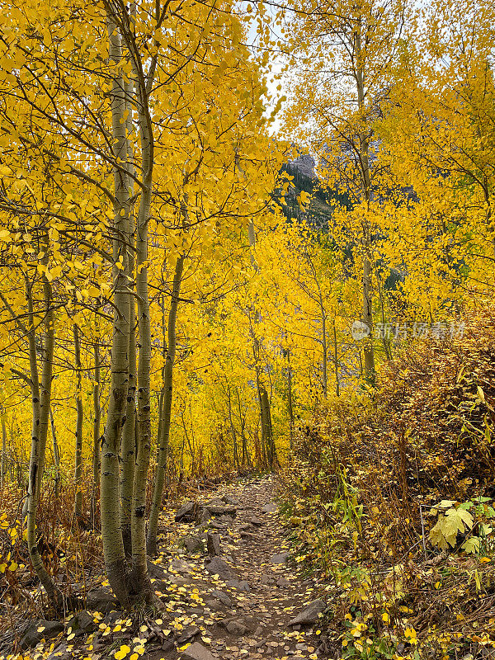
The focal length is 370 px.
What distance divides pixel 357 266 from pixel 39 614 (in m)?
10.1

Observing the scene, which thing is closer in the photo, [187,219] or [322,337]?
[187,219]

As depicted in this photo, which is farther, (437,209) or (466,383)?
(437,209)

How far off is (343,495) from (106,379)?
380cm

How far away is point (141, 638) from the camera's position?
2492mm

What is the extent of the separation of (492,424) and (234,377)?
8.42 metres

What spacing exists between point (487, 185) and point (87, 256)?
26.3 feet

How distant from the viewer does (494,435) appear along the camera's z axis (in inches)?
113

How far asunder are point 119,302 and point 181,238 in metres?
0.88

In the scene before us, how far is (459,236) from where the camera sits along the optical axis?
9219 mm

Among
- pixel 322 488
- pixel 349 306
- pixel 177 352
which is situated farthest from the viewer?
pixel 349 306

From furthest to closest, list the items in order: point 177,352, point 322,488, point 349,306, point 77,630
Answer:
point 349,306, point 177,352, point 322,488, point 77,630

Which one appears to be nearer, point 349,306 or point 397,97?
point 397,97

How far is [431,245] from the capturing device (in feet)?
24.6

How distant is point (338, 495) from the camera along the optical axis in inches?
148

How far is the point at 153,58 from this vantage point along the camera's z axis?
2.33 m

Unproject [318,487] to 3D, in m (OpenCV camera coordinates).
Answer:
(0.86, 1.93, 4.46)

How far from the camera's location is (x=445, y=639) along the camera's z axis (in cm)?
176

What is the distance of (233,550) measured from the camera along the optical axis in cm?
454

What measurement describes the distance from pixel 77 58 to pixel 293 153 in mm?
3822

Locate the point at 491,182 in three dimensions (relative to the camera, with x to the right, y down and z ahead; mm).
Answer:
(5076, -3066, 7629)

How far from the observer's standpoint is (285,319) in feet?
27.3

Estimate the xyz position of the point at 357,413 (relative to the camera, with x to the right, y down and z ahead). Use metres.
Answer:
(1.48, 1.12, 4.91)
